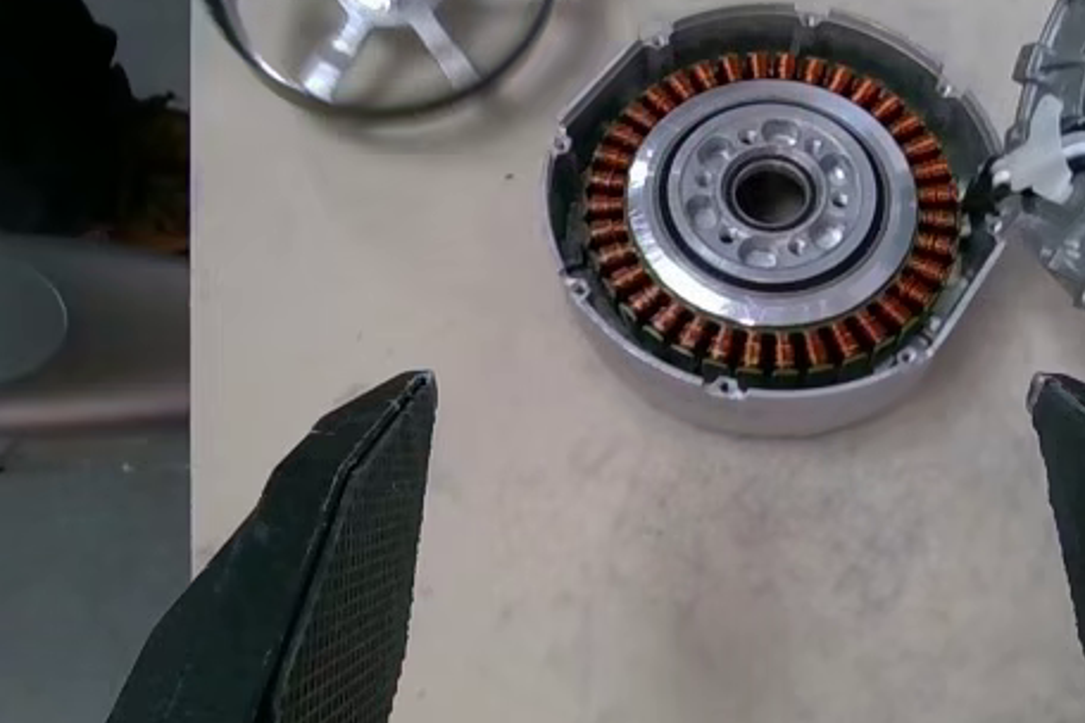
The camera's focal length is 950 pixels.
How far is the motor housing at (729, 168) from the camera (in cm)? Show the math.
Real size ≈ 9.0 cm
Opposite edges: (618, 57), (926, 364)
Apparent size = √((926 − 618)² + (364 − 57)²) = 435 px
Depth = focal length × real size ÷ apparent size = 950 × 9.0 ÷ 435 = 19.7 cm
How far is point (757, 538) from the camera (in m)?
0.18
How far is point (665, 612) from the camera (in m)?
0.17
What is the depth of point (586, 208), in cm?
19.1
